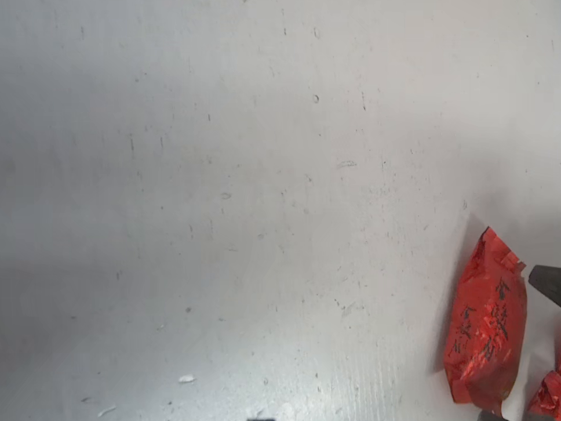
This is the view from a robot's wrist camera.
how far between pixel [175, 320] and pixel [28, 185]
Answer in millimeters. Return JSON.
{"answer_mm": 58}
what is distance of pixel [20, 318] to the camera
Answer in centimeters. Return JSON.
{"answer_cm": 13.3}
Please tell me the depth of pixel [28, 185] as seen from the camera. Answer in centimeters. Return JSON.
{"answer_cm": 13.6}
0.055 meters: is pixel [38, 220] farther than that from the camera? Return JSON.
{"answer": true}
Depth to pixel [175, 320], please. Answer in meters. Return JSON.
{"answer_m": 0.151}
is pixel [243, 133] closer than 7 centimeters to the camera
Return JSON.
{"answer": false}
